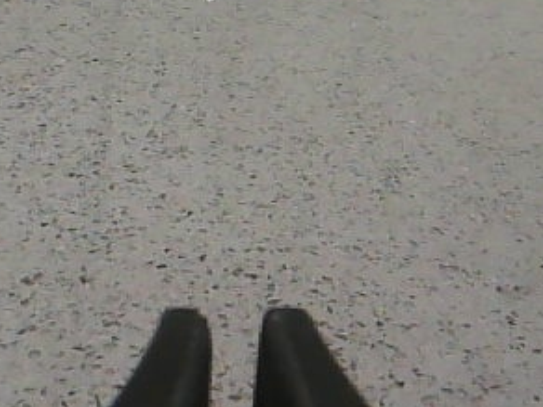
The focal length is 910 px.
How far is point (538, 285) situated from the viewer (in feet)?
0.93

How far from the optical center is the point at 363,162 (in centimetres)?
32.7

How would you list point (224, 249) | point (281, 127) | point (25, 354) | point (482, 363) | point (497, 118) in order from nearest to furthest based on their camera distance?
point (25, 354), point (482, 363), point (224, 249), point (281, 127), point (497, 118)

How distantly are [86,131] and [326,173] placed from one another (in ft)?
0.27

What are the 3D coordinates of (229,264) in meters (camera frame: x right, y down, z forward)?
(-0.012, 0.017, 0.262)

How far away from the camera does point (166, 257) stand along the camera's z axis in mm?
259

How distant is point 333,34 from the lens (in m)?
0.43

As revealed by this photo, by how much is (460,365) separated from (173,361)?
16.0 cm

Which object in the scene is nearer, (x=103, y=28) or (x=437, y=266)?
(x=437, y=266)

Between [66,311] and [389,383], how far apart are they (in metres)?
0.08

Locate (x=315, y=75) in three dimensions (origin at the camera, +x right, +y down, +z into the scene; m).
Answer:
(0.019, -0.054, 0.386)

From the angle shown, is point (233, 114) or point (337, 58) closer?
point (233, 114)

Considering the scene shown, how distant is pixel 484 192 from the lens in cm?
32.5

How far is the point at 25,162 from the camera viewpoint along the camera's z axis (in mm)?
286

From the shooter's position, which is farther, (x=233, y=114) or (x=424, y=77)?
(x=424, y=77)

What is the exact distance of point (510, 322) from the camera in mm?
265

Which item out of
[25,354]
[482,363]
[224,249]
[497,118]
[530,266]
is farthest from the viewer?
[497,118]

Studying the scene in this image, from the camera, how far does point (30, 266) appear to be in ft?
0.80

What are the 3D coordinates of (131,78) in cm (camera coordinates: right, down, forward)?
(-5.4, -4.8, 35.1)

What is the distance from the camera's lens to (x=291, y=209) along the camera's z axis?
292 mm

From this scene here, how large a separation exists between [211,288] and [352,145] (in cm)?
10.7

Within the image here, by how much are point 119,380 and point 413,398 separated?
0.07 metres

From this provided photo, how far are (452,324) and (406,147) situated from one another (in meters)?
0.10
